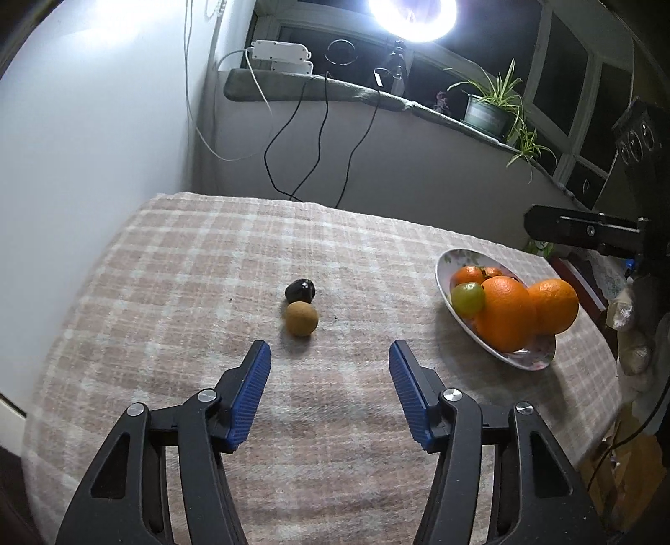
So how far away from us is the spot at pixel (319,78) in this picture? Answer in a sentence. Answer: The spot at pixel (319,78) is at a depth of 443 mm.
Work out how far the spot at pixel (194,290) is from the camera's viewpoint. Answer in a sentence. Answer: The range from the camera to the spot at pixel (194,290) is 202 mm.
How far does the camera sit from the spot at pixel (379,443)? Answer in a sentence. Answer: The spot at pixel (379,443) lies at roughly 140 mm from the camera.
Quick one: the spot at pixel (403,157) or the spot at pixel (486,210), which is farther out from the camera? Answer in a sentence. Answer: Measured from the camera, the farther of the spot at pixel (486,210) and the spot at pixel (403,157) is the spot at pixel (486,210).
Could you tell me how far apart the spot at pixel (486,210) and the spot at pixel (225,415) really are? Answer in a sentence. Answer: From the spot at pixel (486,210) to the spot at pixel (225,415) it is 885 mm.
how far is the spot at pixel (194,290) from the spot at pixel (403,157) in real life
Answer in a sentence. Answer: The real-world distance between the spot at pixel (403,157) and the spot at pixel (194,290) is approximately 583 mm.
In this picture, how far from the camera is the spot at pixel (306,318)? Answer in a sentence. Answer: Looking through the camera, the spot at pixel (306,318) is about 189 mm away.
How far into the scene is the spot at pixel (225,415), counting from the camera? Answer in a sentence. Answer: Relative to the camera, the spot at pixel (225,415) sits at a depth of 67 mm.
